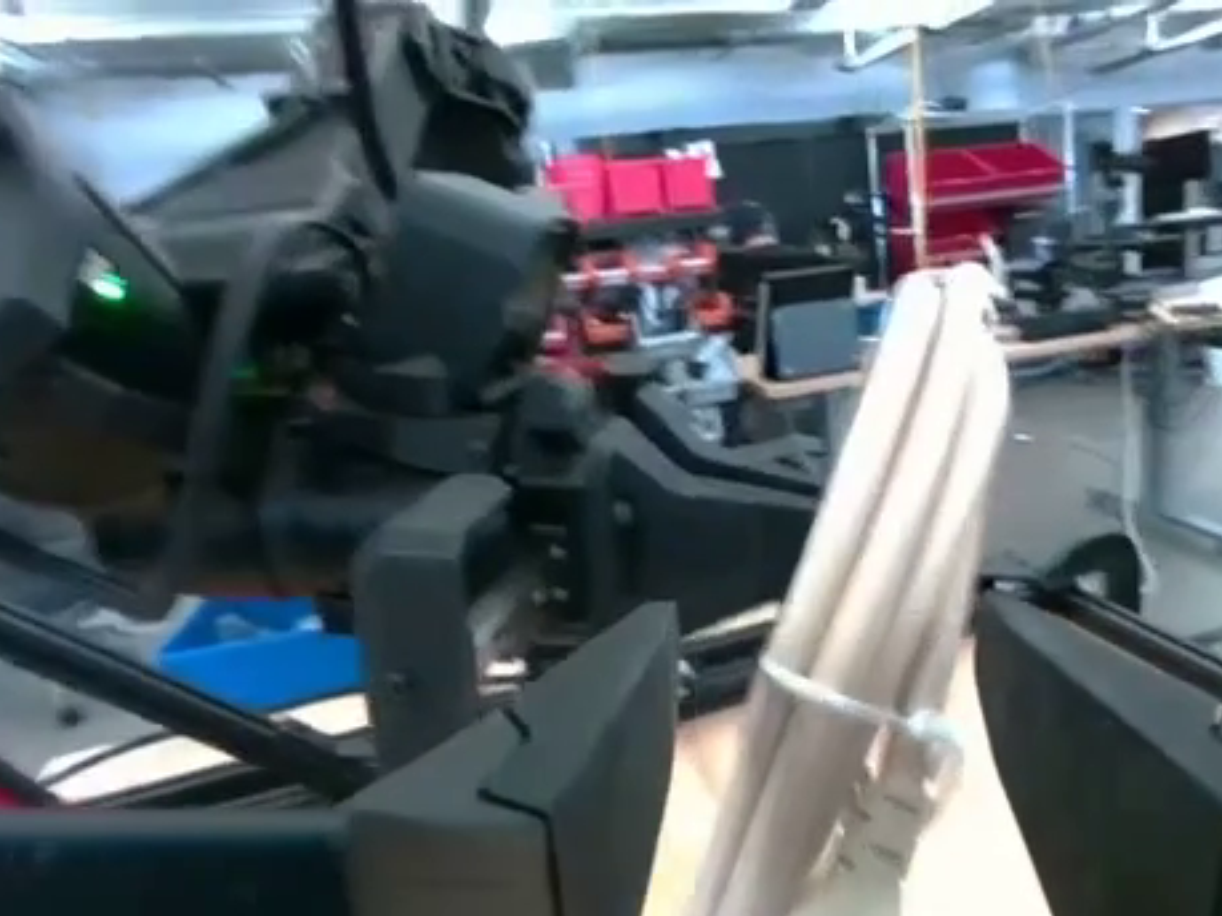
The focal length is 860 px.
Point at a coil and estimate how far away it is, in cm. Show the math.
Pixel: (893, 507)
Edges: (787, 598), (958, 647)
Apparent size = √((958 - 787)² + (647 - 598)²) = 178 px
Real size ≈ 2.3 cm
Distance from the camera = focal length × real size / apparent size = 860 × 2.3 / 178 = 11.1 cm
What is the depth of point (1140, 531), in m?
2.964
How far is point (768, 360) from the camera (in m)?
2.243
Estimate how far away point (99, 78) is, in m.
4.278
